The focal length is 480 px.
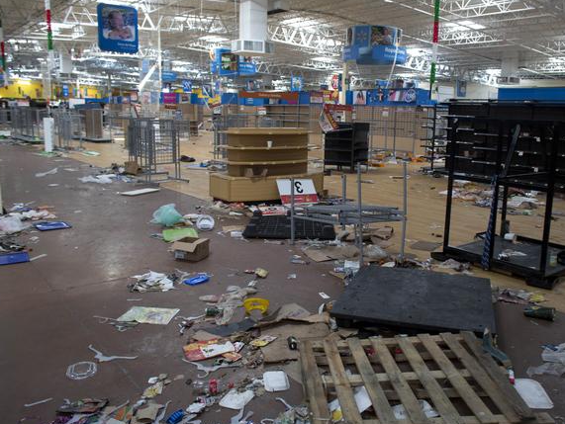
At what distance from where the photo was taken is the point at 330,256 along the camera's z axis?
19.1 feet

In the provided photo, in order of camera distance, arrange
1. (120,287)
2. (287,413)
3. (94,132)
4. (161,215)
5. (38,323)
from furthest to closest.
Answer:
(94,132)
(161,215)
(120,287)
(38,323)
(287,413)

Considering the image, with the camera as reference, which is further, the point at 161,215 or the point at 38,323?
the point at 161,215

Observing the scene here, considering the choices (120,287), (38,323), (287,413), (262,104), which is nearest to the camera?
(287,413)

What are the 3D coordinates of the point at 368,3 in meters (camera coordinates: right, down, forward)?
(4.32, -10.47, 23.86)

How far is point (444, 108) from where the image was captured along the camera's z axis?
14.0m

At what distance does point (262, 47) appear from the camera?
69.4 feet

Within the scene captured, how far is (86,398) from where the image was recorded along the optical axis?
115 inches

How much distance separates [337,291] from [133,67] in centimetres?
5034

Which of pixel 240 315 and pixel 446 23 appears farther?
pixel 446 23

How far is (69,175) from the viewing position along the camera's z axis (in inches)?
499

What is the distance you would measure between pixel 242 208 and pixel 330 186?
3.44 m

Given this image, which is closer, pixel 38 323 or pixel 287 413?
pixel 287 413

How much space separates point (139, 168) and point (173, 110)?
1553cm

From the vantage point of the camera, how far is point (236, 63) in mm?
24395

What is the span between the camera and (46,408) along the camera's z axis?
2832 millimetres

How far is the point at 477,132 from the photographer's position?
19.4 ft

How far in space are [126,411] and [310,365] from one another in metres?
1.12

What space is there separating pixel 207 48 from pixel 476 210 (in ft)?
116

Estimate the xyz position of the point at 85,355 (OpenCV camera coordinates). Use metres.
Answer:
(-1.40, 1.02, 3.46)

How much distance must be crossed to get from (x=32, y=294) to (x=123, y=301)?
3.04 ft

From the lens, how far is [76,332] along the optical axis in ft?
12.5

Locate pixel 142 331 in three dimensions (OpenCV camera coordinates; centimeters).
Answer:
(-110, 95, 385)
